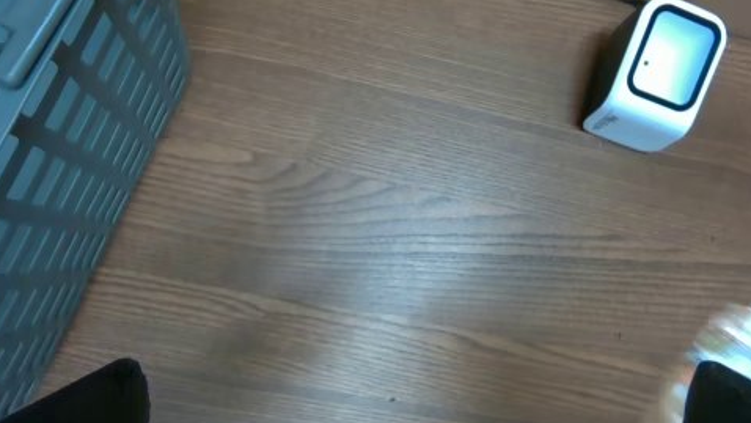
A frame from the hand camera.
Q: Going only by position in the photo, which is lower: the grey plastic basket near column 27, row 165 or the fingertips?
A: the fingertips
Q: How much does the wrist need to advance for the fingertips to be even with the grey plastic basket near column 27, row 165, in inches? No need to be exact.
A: 6in
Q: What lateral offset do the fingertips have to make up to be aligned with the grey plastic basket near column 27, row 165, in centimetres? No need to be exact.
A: left: 18cm
